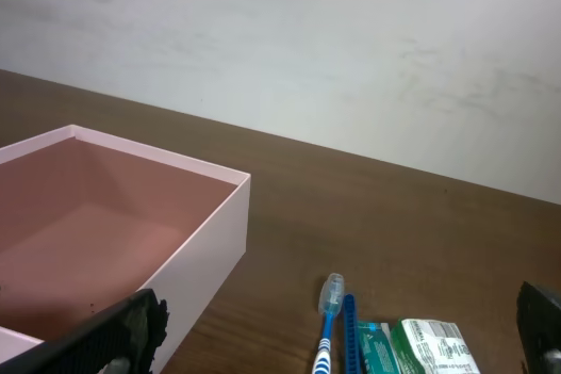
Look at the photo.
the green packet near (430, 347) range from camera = 258mm
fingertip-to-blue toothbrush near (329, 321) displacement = 2mm to the right, 162mm down, 149mm forward
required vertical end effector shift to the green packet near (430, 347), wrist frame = 150mm down
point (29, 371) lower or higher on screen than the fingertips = lower
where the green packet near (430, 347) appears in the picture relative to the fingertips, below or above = below
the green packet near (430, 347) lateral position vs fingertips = 78mm to the right
